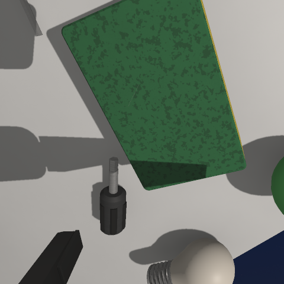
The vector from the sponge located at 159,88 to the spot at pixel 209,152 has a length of 48 millimetres.
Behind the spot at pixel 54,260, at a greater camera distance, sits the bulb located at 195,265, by 110 millimetres.
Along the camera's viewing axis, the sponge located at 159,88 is 131 millimetres out.
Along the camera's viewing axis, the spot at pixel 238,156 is 139 millimetres out.
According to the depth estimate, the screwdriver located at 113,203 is 207 millimetres from the camera.
